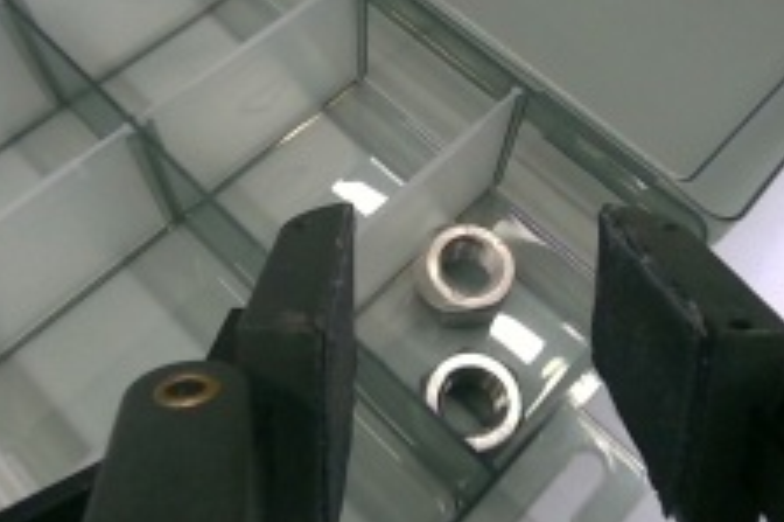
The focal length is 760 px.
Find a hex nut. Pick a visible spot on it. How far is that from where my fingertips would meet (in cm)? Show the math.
Where the fingertips would meet: pixel (471, 264), depth ≈ 11.2 cm
Hex nut: pixel (467, 264), depth ≈ 18.1 cm
Forward = object depth - fingertip depth = 18.1 - 11.2 = 6.9 cm
Right of the fingertips ≈ 0.4 cm
Down from the fingertips ≈ 0.4 cm
Distance = √(forward² + right² + down²) = √(6.9² + 0.4² + 0.4²) = 6.9 cm
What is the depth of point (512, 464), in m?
0.125
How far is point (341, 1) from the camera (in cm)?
17.6
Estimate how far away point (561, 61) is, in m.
0.209
